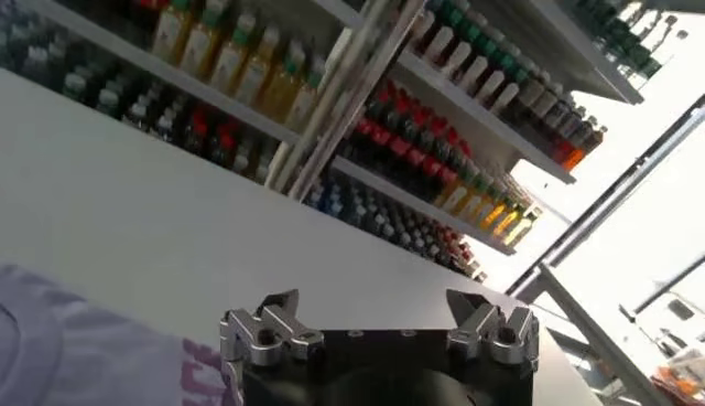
<question>which one closer to camera, the spot at pixel x=598, y=169 or the spot at pixel x=496, y=85? Use a full sentence.</question>
<answer>Comparing how far the spot at pixel x=598, y=169 and the spot at pixel x=496, y=85 are from the camera, the nearer is the spot at pixel x=496, y=85.</answer>
<question>which one closer to camera, the spot at pixel x=578, y=121 or the spot at pixel x=202, y=345? Use a full sentence.</question>
<answer>Comparing how far the spot at pixel x=578, y=121 and the spot at pixel x=202, y=345 are from the camera, the nearer is the spot at pixel x=202, y=345.</answer>
<question>which one closer to camera, the spot at pixel x=131, y=244 or the spot at pixel x=462, y=236? Use a full sentence.</question>
<answer>Comparing how far the spot at pixel x=131, y=244 and the spot at pixel x=462, y=236 are from the camera, the nearer is the spot at pixel x=131, y=244.</answer>
<question>i need the depth for the spot at pixel x=561, y=373
[inches] Use a full sentence.</question>
<answer>The spot at pixel x=561, y=373 appears at a camera distance of 25.9 inches.</answer>
<question>how far apart the spot at pixel x=578, y=121 and the spot at pixel x=131, y=244
[inches] Use a full sentence.</question>
<answer>A string stretched from the spot at pixel x=578, y=121 to the spot at pixel x=131, y=244 would measure 55.6 inches.</answer>
